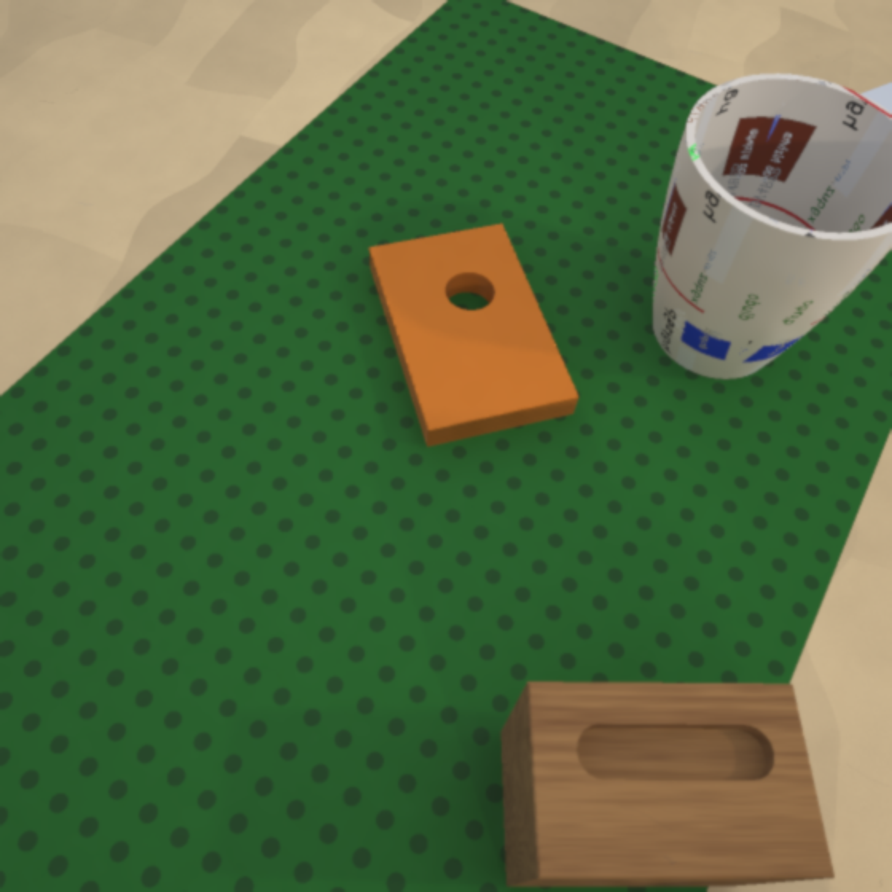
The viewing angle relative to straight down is 30 deg.
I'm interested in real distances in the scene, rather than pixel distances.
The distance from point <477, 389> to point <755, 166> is 15.2 cm.
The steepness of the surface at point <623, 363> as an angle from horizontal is 0 deg.
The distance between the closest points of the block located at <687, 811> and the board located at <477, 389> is 11.7 cm.
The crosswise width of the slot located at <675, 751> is 1.4 cm.
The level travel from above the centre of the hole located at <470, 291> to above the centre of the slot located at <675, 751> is 21.1 cm.
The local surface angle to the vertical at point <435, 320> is 90 deg.
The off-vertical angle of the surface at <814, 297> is 6 deg.
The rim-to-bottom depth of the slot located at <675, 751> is 0.6 cm.
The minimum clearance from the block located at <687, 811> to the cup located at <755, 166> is 14.2 cm.
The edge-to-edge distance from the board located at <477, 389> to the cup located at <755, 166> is 4.8 cm.
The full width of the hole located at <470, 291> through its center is 2.3 cm.
